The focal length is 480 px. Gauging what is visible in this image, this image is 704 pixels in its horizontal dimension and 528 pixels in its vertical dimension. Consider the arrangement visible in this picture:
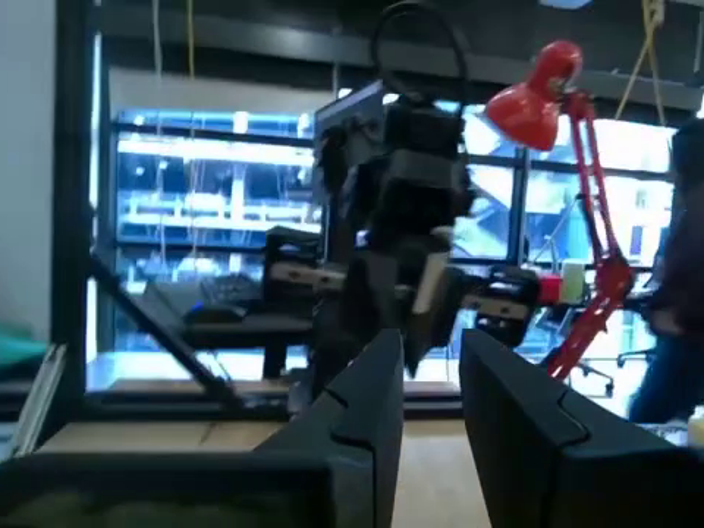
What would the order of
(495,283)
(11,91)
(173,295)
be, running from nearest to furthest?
(495,283) < (173,295) < (11,91)

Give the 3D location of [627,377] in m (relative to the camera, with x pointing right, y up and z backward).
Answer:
(2.093, -0.866, -3.424)

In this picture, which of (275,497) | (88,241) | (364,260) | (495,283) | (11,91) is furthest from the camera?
(11,91)

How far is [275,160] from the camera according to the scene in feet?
11.78

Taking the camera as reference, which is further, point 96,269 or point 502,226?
point 502,226

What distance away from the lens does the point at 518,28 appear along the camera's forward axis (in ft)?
11.32

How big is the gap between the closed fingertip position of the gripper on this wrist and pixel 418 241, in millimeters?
213

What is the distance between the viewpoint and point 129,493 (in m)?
0.04

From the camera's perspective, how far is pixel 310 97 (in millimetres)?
3549

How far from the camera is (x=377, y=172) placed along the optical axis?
36.0cm

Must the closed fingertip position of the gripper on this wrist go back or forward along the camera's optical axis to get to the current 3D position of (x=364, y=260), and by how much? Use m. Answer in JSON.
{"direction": "forward", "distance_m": 0.182}

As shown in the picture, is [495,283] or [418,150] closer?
[495,283]

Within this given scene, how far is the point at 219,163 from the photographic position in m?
3.58

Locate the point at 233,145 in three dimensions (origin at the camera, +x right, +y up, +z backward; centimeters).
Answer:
(-85.5, 86.7, -357.1)

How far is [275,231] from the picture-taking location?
314 millimetres

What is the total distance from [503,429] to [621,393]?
3.80 m

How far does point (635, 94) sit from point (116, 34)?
3.85 m

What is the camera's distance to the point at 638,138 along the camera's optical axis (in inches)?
142.34

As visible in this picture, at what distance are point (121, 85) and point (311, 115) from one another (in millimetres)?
1334

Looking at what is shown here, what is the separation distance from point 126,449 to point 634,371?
383.7 centimetres

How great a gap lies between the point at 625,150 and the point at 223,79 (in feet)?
10.30

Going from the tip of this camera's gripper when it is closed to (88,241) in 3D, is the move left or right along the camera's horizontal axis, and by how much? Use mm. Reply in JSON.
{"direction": "left", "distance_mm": 369}

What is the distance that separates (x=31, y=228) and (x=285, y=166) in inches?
71.21

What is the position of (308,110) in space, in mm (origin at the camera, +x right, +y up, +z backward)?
(-310, 1135, -3557)

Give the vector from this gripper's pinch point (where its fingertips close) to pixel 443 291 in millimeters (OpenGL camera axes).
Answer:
(37, 2, -180)

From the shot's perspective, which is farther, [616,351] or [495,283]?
[616,351]

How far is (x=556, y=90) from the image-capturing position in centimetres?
63.0
